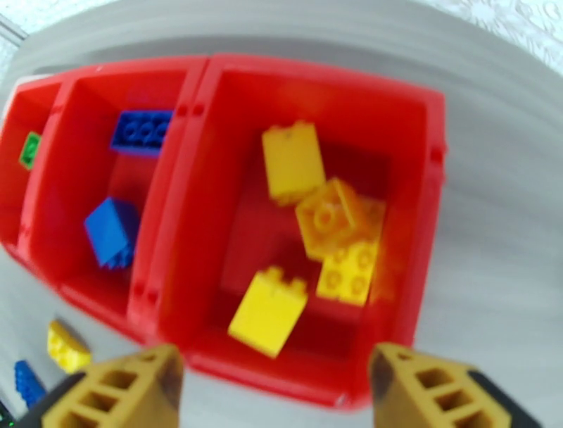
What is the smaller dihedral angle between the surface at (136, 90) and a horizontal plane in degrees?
88 degrees

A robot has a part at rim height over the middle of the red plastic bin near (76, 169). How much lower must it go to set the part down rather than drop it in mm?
77 millimeters

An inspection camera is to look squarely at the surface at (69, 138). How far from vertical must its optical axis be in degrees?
90 degrees

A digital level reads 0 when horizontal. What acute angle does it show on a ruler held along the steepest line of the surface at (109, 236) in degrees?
0 degrees

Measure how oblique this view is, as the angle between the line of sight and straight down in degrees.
11 degrees

